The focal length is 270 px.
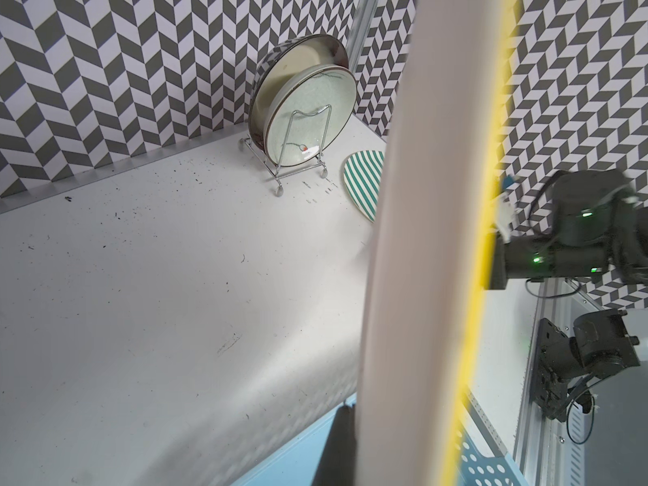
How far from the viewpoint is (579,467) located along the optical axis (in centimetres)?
38.6

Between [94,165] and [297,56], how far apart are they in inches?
12.49

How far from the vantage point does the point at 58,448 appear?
0.257m

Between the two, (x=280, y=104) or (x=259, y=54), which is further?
(x=259, y=54)

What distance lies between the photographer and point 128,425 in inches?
10.91

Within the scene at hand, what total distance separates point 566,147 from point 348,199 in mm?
449

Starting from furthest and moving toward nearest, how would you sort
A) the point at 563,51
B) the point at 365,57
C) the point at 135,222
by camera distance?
the point at 365,57 > the point at 563,51 > the point at 135,222

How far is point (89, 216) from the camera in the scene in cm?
38.6

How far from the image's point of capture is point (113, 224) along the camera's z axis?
389mm

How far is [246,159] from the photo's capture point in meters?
0.532

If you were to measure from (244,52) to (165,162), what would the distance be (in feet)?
0.693

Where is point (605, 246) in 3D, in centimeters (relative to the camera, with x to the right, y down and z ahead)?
(32.1, 0.3, 28.3)

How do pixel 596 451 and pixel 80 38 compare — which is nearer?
pixel 80 38

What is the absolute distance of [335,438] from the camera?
7.0 centimetres

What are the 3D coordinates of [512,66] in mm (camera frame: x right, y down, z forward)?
(367, -319, 517)

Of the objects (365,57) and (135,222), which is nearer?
(135,222)

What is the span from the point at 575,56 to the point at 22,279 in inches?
33.43

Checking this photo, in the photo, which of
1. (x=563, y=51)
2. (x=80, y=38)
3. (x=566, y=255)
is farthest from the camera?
(x=563, y=51)

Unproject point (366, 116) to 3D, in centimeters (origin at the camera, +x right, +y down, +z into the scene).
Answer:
(12.2, -31.5, 74.4)

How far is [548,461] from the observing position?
1.237 ft

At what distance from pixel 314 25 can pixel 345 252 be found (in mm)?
411

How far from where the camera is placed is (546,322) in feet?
1.709

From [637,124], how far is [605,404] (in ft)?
1.630
